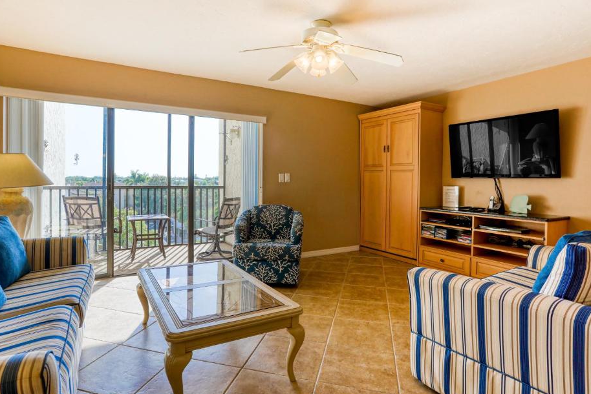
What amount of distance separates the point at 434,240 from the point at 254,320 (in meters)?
3.44

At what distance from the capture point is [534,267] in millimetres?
2523

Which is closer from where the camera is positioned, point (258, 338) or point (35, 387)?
point (35, 387)

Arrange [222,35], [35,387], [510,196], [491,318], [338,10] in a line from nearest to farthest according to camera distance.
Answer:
1. [35,387]
2. [491,318]
3. [338,10]
4. [222,35]
5. [510,196]

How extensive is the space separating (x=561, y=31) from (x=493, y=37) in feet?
1.59

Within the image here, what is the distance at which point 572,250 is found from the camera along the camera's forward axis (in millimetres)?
1406

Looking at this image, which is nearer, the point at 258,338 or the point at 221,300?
the point at 221,300

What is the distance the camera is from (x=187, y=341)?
1.47 meters

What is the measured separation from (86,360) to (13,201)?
147 centimetres

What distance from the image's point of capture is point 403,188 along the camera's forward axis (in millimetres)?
4530

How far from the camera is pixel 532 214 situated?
3615 millimetres

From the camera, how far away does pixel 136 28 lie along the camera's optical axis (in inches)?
100

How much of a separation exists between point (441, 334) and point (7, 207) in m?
3.16

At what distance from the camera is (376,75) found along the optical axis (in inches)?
147

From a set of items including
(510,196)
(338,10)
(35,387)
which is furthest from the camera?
(510,196)

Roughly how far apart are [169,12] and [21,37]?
151 cm

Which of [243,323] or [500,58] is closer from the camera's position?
[243,323]

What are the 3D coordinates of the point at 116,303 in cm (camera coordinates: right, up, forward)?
(-157, -93, 286)

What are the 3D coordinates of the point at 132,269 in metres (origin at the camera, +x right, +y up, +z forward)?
(-1.92, -0.85, 3.82)

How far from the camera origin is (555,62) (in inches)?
132

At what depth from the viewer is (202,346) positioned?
1523 millimetres

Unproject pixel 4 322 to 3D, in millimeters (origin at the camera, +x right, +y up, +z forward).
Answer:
(-1311, -565, 1443)

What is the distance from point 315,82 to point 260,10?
1.79 meters
